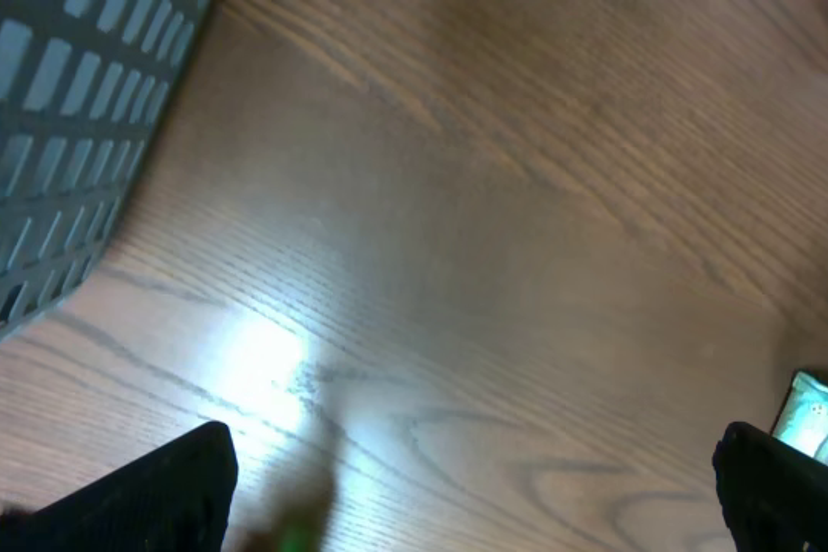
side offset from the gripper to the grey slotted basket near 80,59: Left by 15 cm.
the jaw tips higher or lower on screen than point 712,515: Higher.
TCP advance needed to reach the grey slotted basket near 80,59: 14 cm.
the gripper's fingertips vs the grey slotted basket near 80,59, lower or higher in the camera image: Lower.
